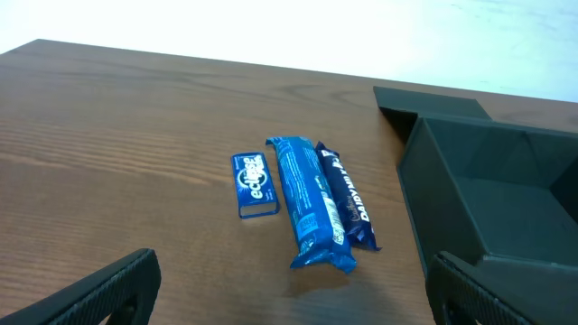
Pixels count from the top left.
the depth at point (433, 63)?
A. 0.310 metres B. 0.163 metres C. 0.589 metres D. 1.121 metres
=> C. 0.589 metres
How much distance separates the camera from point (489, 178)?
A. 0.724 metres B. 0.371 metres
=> B. 0.371 metres
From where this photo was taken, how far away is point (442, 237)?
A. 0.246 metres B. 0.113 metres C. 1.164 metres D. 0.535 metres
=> A. 0.246 metres
